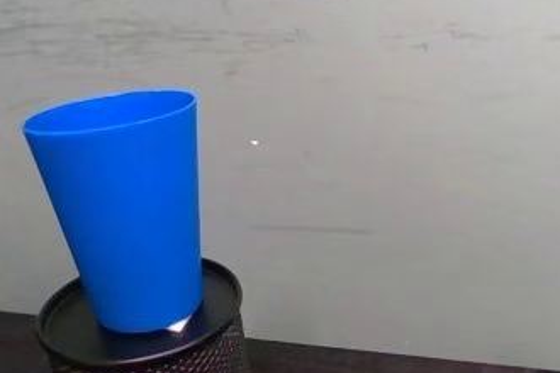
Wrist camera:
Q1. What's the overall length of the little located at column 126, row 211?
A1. 9.6 cm

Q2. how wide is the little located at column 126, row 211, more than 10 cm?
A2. no

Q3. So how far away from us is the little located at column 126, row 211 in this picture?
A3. 22.7 cm

